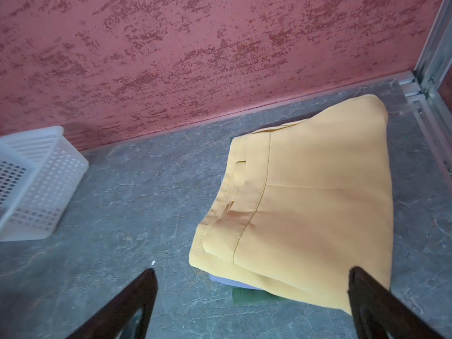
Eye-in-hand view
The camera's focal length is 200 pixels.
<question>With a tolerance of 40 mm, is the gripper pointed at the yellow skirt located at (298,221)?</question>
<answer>Nope</answer>
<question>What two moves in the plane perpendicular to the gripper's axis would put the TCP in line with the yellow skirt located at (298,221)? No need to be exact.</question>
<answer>2 in to the right, 2 in down</answer>
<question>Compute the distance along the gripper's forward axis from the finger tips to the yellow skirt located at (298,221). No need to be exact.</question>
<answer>4 in</answer>
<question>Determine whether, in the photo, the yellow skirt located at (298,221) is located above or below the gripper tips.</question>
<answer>Above</answer>
